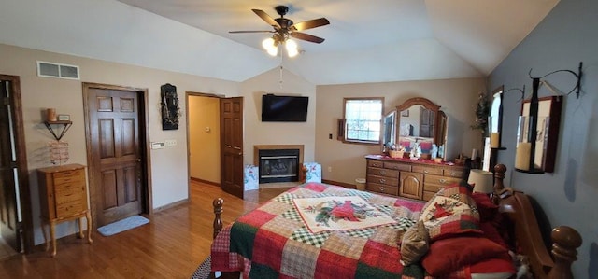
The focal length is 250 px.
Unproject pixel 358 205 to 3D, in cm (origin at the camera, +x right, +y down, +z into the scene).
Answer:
(58, 65, 246)

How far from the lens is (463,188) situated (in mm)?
2021

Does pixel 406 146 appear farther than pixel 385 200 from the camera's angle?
Yes

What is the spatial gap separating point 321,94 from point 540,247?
468 centimetres

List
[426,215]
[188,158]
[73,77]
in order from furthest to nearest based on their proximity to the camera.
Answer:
1. [188,158]
2. [73,77]
3. [426,215]

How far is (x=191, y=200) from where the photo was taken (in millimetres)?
4609

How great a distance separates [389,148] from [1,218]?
573 centimetres

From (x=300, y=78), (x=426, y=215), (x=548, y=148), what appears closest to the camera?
(x=548, y=148)

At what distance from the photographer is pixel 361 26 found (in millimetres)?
3092

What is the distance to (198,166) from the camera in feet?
19.0

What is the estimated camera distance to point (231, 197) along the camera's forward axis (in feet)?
15.9

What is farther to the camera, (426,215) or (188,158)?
(188,158)

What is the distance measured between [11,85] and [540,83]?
472 centimetres

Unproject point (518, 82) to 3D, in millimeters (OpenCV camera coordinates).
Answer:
(1919, -499, 2191)

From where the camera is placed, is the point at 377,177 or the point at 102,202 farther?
the point at 377,177

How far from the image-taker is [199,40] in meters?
3.73

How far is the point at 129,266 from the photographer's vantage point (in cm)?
263

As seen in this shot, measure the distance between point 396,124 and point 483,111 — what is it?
1422mm

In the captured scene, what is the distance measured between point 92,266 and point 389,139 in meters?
4.74

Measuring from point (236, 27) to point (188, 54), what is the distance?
44.1 inches

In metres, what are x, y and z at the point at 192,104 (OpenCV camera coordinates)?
(-2.40, -0.78, 5.67)

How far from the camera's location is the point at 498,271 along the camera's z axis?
1.22 metres

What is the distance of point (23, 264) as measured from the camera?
104 inches
